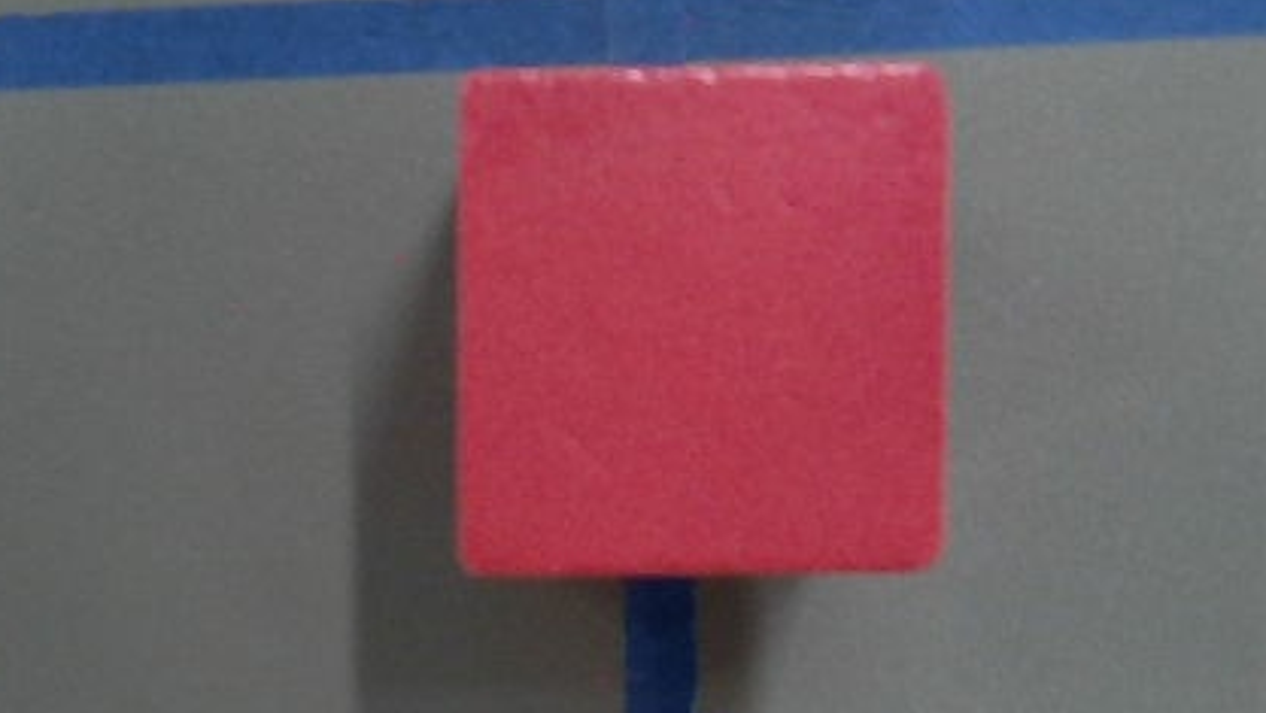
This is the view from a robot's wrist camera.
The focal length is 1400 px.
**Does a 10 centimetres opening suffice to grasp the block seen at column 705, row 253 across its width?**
yes

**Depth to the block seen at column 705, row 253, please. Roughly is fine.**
The camera is 14 centimetres from the block seen at column 705, row 253.

